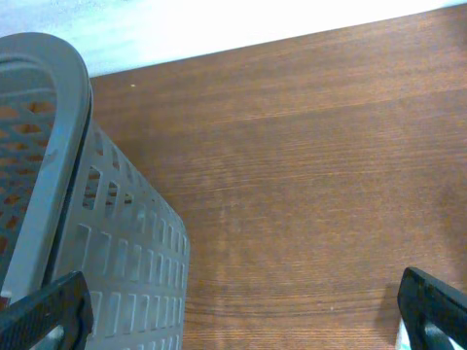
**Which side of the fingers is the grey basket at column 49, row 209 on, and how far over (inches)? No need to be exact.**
3 in left

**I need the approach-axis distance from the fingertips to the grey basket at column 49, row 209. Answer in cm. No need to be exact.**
5 cm

